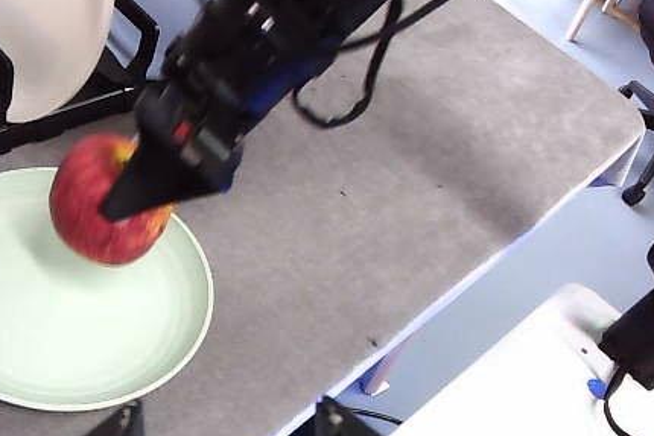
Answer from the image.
Question: Tell me the sideways distance I'd have to cover to line up with the green plate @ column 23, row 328. Answer in mm. Answer in JSON. Positive means right.
Answer: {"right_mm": -134}

Question: sideways offset the apple vs gripper
Answer in mm. Answer in JSON. Count right as positive.
Answer: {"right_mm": -90}

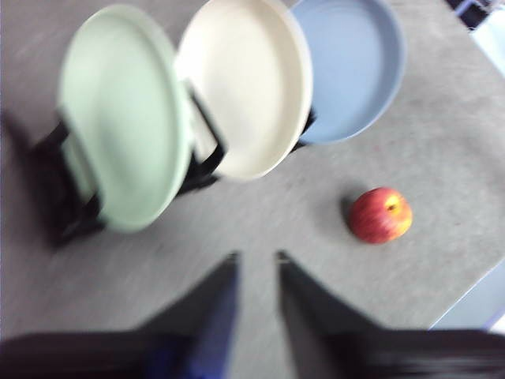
Question: Tell me the sideways distance I'd have to cover to line up with the apple. Answer in mm. Answer in JSON. Use signs: + is right.
Answer: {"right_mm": 157}

Question: sideways offset the green plate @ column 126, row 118 vs gripper
Answer in mm. Answer in JSON. Positive means right.
Answer: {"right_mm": -127}

